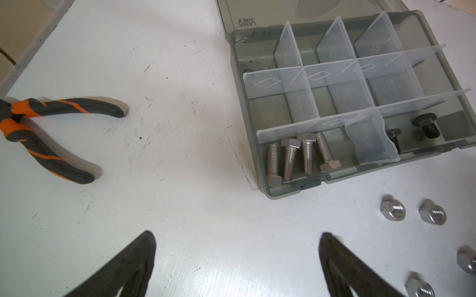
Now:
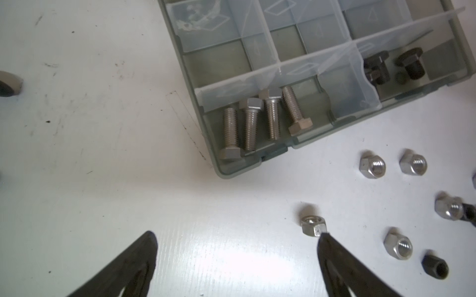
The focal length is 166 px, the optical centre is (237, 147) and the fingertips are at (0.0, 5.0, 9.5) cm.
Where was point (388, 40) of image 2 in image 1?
[405, 106]
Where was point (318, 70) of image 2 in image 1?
[345, 123]
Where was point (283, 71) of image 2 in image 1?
[318, 123]
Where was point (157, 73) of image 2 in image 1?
[220, 112]
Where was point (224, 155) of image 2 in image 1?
[269, 180]
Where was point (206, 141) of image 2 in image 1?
[257, 168]
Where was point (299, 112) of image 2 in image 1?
[329, 154]
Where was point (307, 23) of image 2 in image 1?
[337, 86]
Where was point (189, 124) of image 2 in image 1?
[239, 152]
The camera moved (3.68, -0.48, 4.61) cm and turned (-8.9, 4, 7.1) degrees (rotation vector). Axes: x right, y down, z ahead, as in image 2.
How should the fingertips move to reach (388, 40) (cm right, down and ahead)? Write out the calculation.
Same point in image 1: (405, 106)
Lens distortion: small, but non-square pixels can throw off triangulation
Depth by eye ≈ 17.5 cm
Right of the camera ≈ 15.9 cm
Down from the camera ≈ -10.6 cm
From the fingertips = (right, down, depth) − fingertips = (15.9, -10.6, 17.5) − (0.0, 5.0, 9.5) = (15.9, -15.6, 8.0) cm
Between the fingers? no
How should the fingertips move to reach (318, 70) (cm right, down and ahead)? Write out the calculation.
Same point in image 1: (345, 123)
Lens distortion: small, but non-square pixels can throw off triangulation
Depth by eye ≈ 17.9 cm
Right of the camera ≈ 8.7 cm
Down from the camera ≈ -7.8 cm
From the fingertips = (right, down, depth) − fingertips = (8.7, -7.8, 17.9) − (0.0, 5.0, 9.5) = (8.7, -12.8, 8.4) cm
Between the fingers? no
